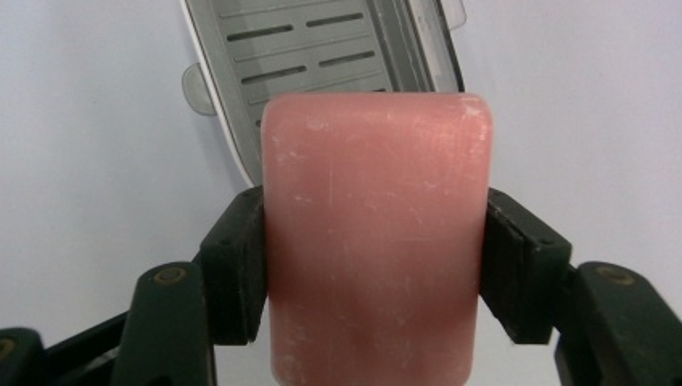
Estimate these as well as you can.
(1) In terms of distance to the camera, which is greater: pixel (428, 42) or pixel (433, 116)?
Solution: pixel (428, 42)
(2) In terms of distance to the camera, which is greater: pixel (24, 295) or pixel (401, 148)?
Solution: pixel (24, 295)
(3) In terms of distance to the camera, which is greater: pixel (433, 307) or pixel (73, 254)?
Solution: pixel (73, 254)
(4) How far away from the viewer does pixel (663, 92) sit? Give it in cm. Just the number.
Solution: 18.8
